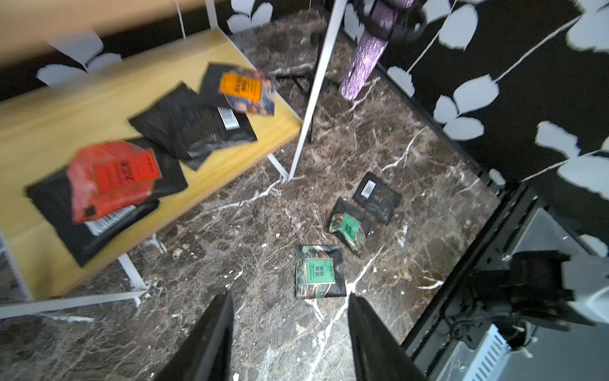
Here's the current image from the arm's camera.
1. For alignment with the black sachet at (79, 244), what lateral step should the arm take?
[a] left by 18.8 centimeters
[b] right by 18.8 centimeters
a
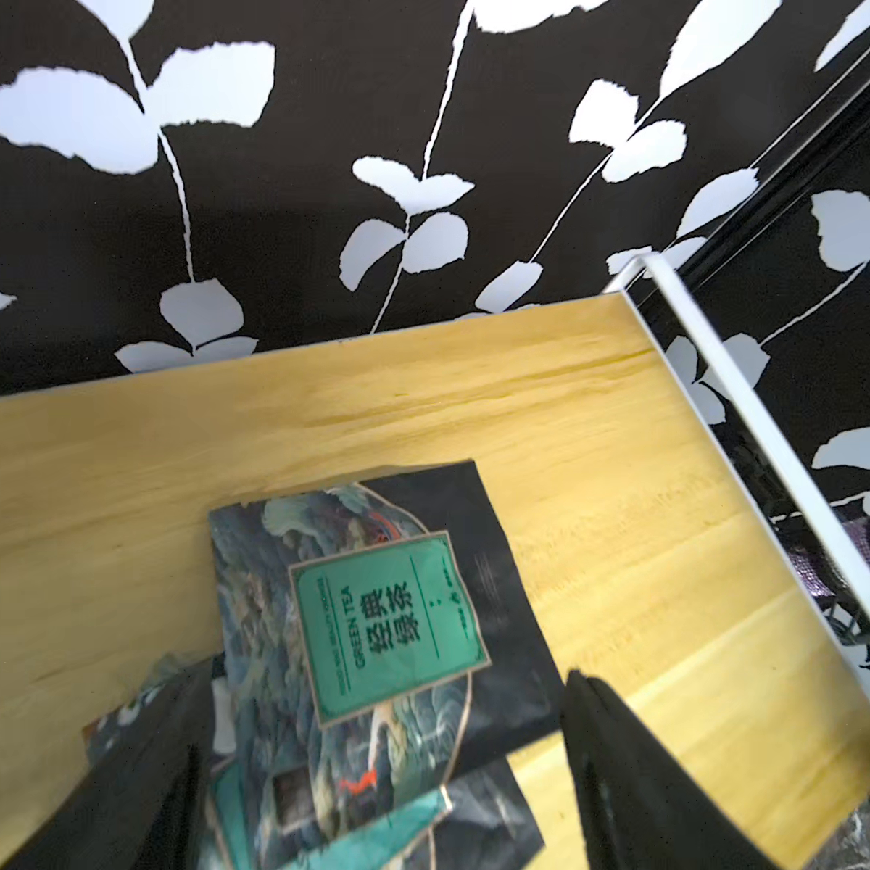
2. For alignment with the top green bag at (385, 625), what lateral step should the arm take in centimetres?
Left by 0.6 centimeters.
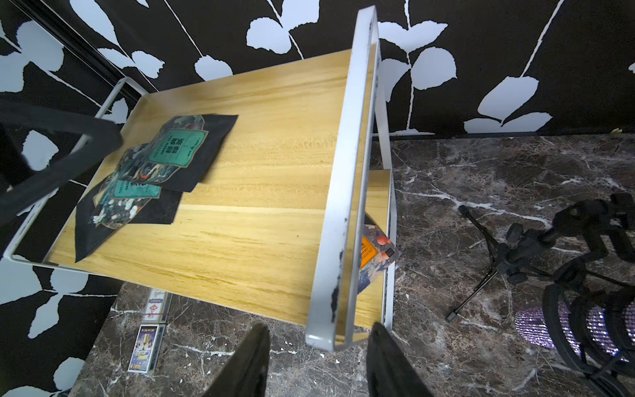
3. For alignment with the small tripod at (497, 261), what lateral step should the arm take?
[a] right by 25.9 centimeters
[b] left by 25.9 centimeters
a
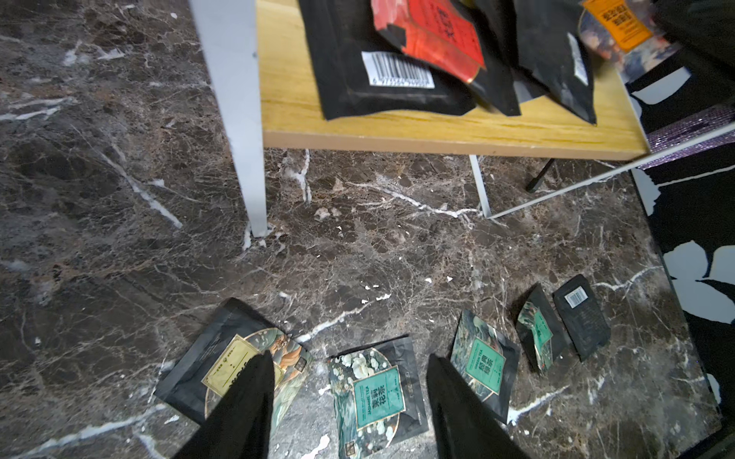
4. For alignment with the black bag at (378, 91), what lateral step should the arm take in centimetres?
Right by 0.7 centimeters.
